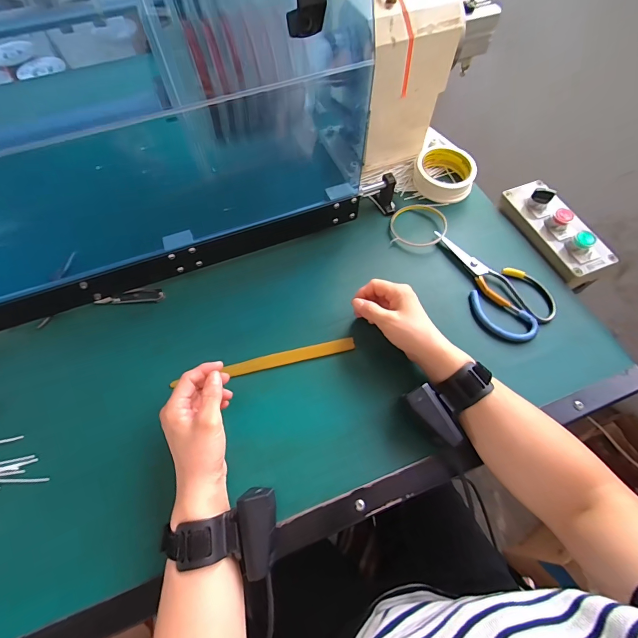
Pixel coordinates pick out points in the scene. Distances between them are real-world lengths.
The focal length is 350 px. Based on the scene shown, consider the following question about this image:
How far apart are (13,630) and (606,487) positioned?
21.82 inches

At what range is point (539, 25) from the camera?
1.223 m

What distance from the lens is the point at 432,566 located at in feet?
1.575

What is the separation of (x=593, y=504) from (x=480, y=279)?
28.6 cm

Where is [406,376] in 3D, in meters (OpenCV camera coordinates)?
(0.109, 0.072, 0.435)

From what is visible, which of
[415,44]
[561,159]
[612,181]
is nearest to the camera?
[415,44]

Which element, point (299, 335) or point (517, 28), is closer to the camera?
point (299, 335)

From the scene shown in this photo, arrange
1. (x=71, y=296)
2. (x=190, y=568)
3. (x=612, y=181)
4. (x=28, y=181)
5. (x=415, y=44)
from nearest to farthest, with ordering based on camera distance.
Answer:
1. (x=190, y=568)
2. (x=415, y=44)
3. (x=71, y=296)
4. (x=28, y=181)
5. (x=612, y=181)

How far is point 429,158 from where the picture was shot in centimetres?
60.7

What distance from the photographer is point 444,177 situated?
607mm

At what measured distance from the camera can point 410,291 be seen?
0.404 meters

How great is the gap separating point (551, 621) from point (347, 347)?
29.8 cm

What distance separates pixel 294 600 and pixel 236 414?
1.238ft

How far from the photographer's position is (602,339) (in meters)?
0.445

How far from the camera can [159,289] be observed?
48.9 centimetres

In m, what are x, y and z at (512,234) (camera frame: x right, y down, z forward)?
(0.299, -0.131, 0.539)

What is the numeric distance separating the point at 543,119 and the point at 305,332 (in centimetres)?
145.5

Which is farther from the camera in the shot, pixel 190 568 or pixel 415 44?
pixel 415 44

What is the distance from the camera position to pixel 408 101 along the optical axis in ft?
1.692

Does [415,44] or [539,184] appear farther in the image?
[539,184]

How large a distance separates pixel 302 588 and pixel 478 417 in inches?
17.28

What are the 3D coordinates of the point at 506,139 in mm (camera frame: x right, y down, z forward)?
(824, -787, 1530)

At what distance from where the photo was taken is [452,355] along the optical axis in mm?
372
